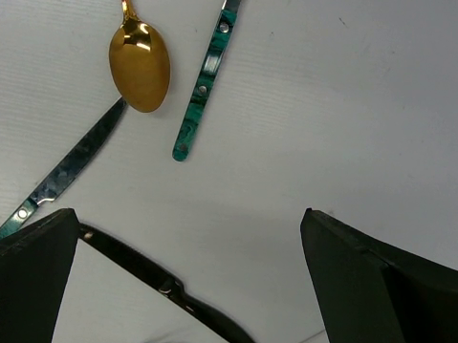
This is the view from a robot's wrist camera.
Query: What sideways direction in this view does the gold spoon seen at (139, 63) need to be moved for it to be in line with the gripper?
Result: right
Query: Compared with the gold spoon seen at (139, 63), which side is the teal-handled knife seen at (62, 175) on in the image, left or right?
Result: left
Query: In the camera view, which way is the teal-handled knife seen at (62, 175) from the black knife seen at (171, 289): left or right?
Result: left
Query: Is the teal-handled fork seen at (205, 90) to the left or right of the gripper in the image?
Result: right
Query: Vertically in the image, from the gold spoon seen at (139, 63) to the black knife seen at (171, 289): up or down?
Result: down
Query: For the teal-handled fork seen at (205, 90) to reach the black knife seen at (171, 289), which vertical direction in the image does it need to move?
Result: down
